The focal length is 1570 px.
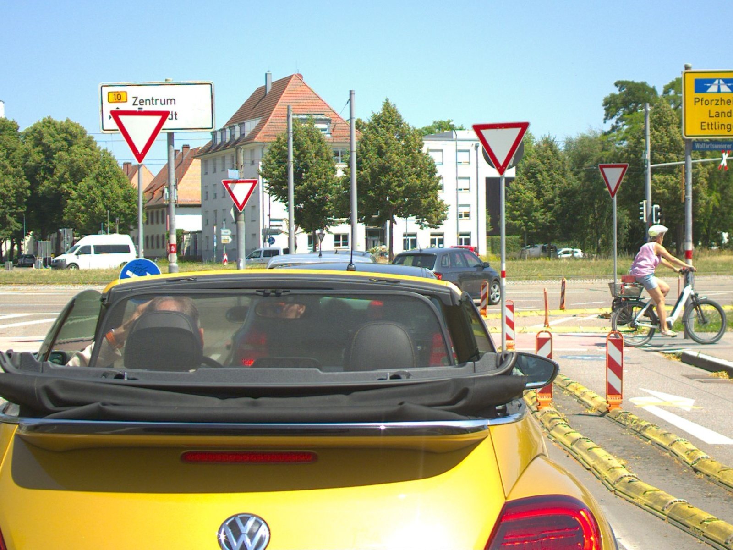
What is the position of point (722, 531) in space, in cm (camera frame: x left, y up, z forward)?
(-186, -133, 822)

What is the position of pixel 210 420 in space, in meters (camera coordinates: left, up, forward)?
(0.37, -0.34, 3.69)

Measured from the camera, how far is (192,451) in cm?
360

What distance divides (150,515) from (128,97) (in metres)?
22.4

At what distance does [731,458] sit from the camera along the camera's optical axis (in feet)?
38.5

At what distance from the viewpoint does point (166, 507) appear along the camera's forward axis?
345cm

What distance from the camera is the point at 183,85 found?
25.5 m

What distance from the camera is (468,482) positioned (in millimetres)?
3542

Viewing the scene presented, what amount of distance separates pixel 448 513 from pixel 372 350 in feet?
4.03

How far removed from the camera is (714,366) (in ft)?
67.9

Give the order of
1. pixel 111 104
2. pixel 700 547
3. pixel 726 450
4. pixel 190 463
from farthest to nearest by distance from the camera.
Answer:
pixel 111 104, pixel 726 450, pixel 700 547, pixel 190 463

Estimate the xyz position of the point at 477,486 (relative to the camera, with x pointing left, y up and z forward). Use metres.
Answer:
(-0.25, -0.47, 3.56)

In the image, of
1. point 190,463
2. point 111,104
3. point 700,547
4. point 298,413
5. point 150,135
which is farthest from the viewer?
point 111,104

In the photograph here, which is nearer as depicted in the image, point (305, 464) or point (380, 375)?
point (305, 464)

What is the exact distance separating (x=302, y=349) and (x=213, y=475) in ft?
4.05

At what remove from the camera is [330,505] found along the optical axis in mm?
3398

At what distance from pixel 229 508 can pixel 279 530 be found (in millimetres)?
139

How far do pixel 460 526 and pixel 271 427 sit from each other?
1.73ft

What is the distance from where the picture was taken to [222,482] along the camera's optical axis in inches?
139

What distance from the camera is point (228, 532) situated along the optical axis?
3.37 m

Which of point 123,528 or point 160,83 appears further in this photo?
point 160,83

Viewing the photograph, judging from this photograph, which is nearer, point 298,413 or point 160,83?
point 298,413

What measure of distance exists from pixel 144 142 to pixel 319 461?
722 inches
